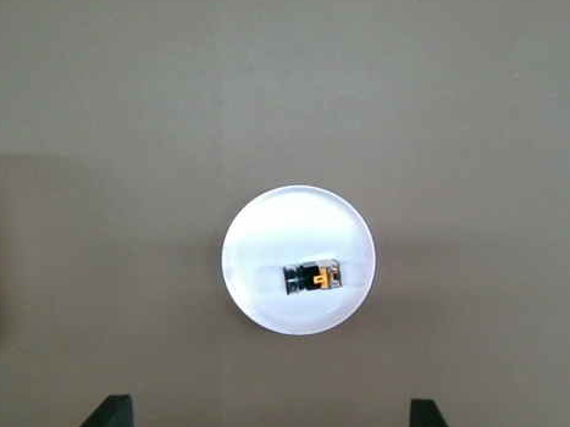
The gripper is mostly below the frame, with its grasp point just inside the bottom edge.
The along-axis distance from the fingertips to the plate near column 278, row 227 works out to 42.3 cm.
